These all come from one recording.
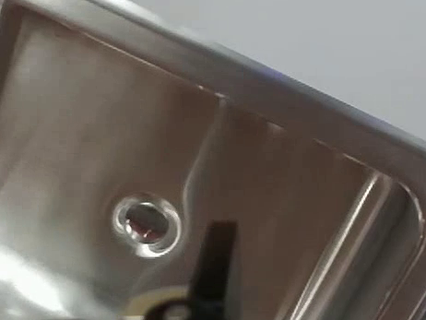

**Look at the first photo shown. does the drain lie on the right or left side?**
left

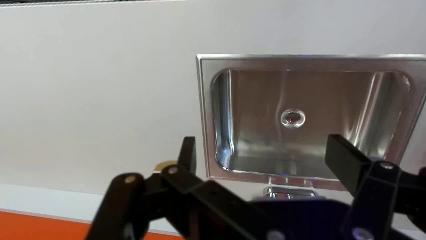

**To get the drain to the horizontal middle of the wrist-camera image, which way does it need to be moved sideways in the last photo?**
left

